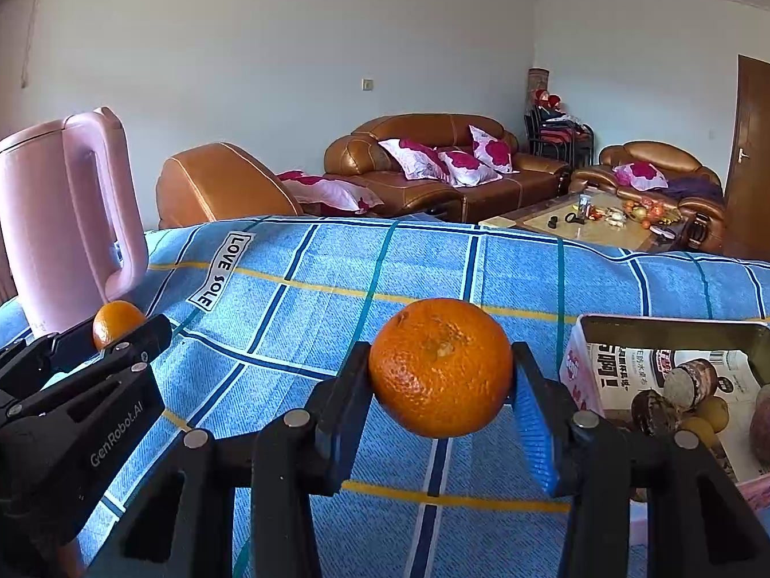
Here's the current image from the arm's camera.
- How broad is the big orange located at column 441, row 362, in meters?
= 0.042
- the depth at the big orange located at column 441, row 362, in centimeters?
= 9.3
